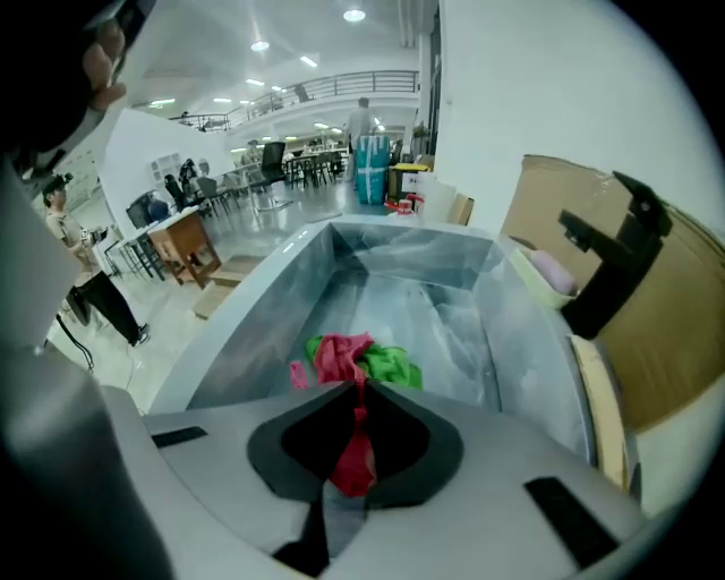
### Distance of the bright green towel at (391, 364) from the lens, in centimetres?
21.2 cm

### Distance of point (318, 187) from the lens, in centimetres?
333.5 cm

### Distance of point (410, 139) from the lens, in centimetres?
361.5 cm

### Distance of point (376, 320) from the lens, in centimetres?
31.2 cm

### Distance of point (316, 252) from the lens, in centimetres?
30.7 cm

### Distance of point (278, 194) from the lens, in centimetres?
310.6 cm

